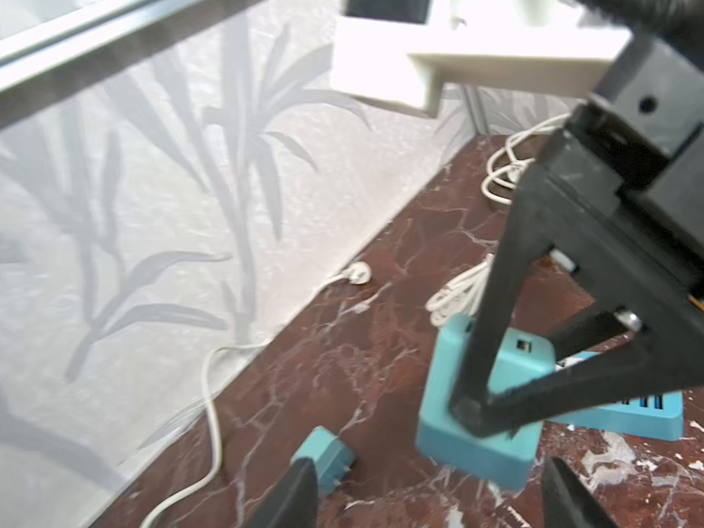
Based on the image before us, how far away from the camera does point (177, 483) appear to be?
495mm

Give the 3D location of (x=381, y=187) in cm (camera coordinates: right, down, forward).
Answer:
(5.9, -13.2, 71.5)

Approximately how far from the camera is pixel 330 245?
679 millimetres

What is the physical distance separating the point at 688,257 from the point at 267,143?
57.8 centimetres

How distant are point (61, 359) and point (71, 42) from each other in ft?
1.039

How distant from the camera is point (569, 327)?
0.442ft

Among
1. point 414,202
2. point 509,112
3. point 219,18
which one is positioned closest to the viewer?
point 219,18

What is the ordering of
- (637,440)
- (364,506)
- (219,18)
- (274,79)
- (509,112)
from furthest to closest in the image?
(509,112)
(274,79)
(219,18)
(364,506)
(637,440)

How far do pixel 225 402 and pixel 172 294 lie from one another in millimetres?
148

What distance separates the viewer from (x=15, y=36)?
0.422 metres

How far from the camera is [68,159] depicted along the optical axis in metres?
0.485

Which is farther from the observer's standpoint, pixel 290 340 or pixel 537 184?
pixel 290 340

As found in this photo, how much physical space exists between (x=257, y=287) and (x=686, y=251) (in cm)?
58.7

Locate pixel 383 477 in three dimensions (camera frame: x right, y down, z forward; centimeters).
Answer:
(3.1, 18.1, 35.7)

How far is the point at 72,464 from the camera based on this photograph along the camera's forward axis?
538 mm

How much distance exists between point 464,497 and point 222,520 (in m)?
0.251

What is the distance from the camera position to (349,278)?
2.015ft

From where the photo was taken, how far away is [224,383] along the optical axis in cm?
60.4

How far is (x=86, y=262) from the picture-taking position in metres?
0.511

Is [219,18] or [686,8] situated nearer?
[686,8]

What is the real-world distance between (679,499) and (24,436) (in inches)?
25.06

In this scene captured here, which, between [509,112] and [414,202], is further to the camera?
[509,112]

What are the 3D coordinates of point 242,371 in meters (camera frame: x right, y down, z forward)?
(-0.144, 0.139, 0.584)
